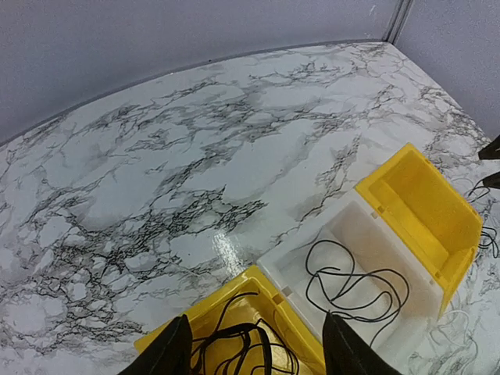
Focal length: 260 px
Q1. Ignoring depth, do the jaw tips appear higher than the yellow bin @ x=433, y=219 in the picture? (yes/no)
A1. No.

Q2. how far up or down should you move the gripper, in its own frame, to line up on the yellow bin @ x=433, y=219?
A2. Down 0.068 meters.

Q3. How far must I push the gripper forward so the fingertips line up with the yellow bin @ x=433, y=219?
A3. Roughly 0.194 meters.

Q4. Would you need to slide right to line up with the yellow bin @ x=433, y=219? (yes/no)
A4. Yes.

